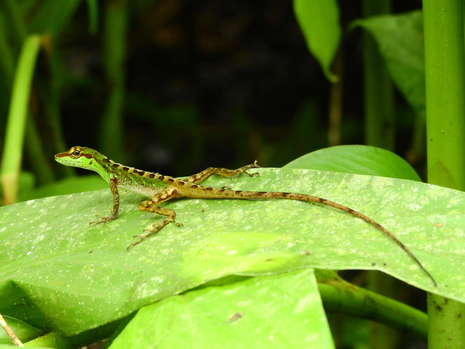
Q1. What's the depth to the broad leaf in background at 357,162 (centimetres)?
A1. 23.5 cm, roughly.

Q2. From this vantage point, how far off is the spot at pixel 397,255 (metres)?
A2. Its depth is about 0.188 m.

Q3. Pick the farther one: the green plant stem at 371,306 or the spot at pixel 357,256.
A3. It would be the green plant stem at 371,306.

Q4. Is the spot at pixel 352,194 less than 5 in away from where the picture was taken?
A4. No

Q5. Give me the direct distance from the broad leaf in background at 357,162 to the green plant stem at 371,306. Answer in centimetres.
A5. Around 5.0 cm, point to point.

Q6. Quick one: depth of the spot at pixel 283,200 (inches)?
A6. Depth: 8.9 in.

